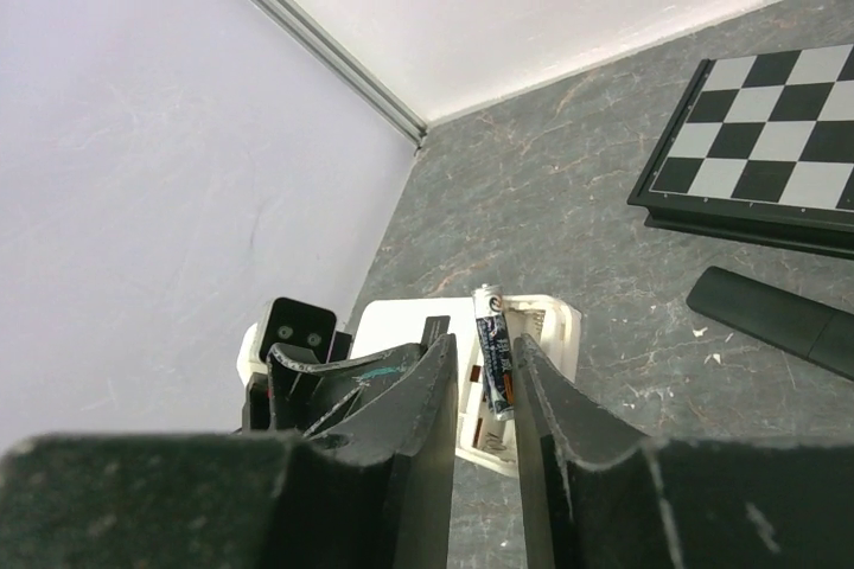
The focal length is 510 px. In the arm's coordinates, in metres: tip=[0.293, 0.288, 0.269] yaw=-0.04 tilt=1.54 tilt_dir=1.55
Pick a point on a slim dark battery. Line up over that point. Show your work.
Slim dark battery: at (495, 356)
Spot straight below the gripper: (499, 351)
Error right in the picture ~ -0.003 m
Error up in the picture ~ 0.000 m
Picture right, in the arm's axes = (cos(yaw), sin(yaw)) = (cos(-0.04), sin(-0.04)) = (0.999, -0.040)
Picture up, in the arm's axes = (-sin(yaw), cos(yaw)) = (0.040, 0.999)
Move = error right * picture right + error up * picture up = -0.003 * (0.999, -0.040) + 0.000 * (0.040, 0.999) = (-0.003, 0.000) m
New position = tip + move = (0.293, 0.288) + (-0.003, 0.000) = (0.290, 0.288) m
Length of the move = sqrt((-0.003)**2 + 0.000**2) = 0.003 m
Lined up to begin with (within 0.02 m)? 0.003 < 0.02, so yes
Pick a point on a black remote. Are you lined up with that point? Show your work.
Black remote: at (813, 332)
Spot straight below the gripper: (499, 351)
Error right in the picture ~ 0.069 m
Error up in the picture ~ 0.096 m
Picture right, in the arm's axes = (cos(yaw), sin(yaw)) = (cos(-0.04), sin(-0.04)) = (0.999, -0.040)
Picture up, in the arm's axes = (-sin(yaw), cos(yaw)) = (0.040, 0.999)
Move = error right * picture right + error up * picture up = 0.069 * (0.999, -0.040) + 0.096 * (0.040, 0.999) = (0.073, 0.093) m
New position = tip + move = (0.293, 0.288) + (0.073, 0.093) = (0.366, 0.381) m
Length of the move = sqrt(0.073**2 + 0.093**2) = 0.118 m
Lined up (within 0.02 m)? 0.118 >= 0.02, so no
